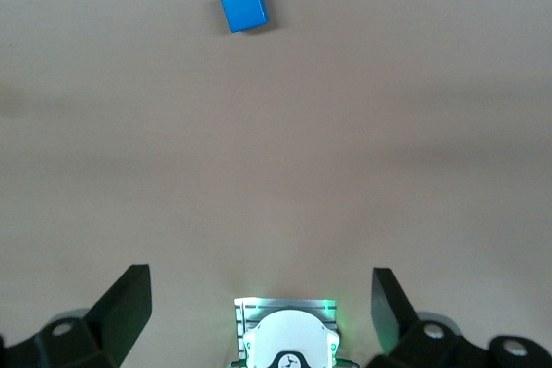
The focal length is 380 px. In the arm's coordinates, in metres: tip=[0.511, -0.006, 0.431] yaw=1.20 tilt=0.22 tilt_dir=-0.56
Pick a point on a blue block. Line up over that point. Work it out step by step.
Blue block: pixel (244, 10)
Spot straight below the gripper: (291, 86)
Gap right in the picture ~ -0.059 m
Gap up in the picture ~ 0.111 m
Picture right, in the arm's axes = (cos(yaw), sin(yaw)) = (cos(1.20), sin(1.20)) = (0.362, 0.932)
Picture up, in the arm's axes = (-sin(yaw), cos(yaw)) = (-0.932, 0.362)
Move = gap right * picture right + gap up * picture up = -0.059 * (0.362, 0.932) + 0.111 * (-0.932, 0.362) = (-0.125, -0.015) m
Target = tip + move = (0.511, -0.006) + (-0.125, -0.015) = (0.386, -0.021) m
Distance to move = sqrt((-0.125)**2 + (-0.015)**2) = 0.126 m
Lined up already (within 0.02 m)? 0.126 >= 0.02, so no
